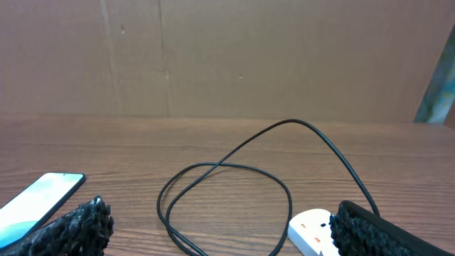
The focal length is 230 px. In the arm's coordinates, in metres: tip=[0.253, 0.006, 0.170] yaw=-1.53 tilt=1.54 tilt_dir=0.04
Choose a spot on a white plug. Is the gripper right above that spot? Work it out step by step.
White plug: pixel (308, 230)
Going straight down, the gripper lands: below the image
Gap right in the image ≈ 0.102 m
Gap up in the image ≈ 0.123 m
Image right, in the arm's axes = (cos(yaw), sin(yaw)) = (cos(-1.53), sin(-1.53)) = (0.041, -0.999)
Image up, in the arm's axes = (-sin(yaw), cos(yaw)) = (0.999, 0.041)
Move = gap right × image right + gap up × image up = 0.102 × (0.041, -0.999) + 0.123 × (0.999, 0.041) = (0.127, -0.097) m
Target = tip + move = (0.253, 0.006) + (0.127, -0.097) = (0.380, -0.091) m
Length of the move = √(0.127² + (-0.097)²) = 0.160 m
Lined up (within 0.02 m)? 0.160 ≥ 0.02, so no
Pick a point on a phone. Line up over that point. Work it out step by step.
Phone: pixel (29, 210)
Going straight down, the gripper lands: below the image
Gap right in the image ≈ -0.276 m
Gap up in the image ≈ 0.166 m
Image right, in the arm's axes = (cos(yaw), sin(yaw)) = (cos(-1.53), sin(-1.53)) = (0.041, -0.999)
Image up, in the arm's axes = (-sin(yaw), cos(yaw)) = (0.999, 0.041)
Move = gap right × image right + gap up × image up = -0.276 × (0.041, -0.999) + 0.166 × (0.999, 0.041) = (0.155, 0.283) m
Target = tip + move = (0.253, 0.006) + (0.155, 0.283) = (0.408, 0.289) m
Length of the move = √(0.155² + 0.283²) = 0.323 m
Lined up already (within 0.02 m)? 0.323 ≥ 0.02, so no
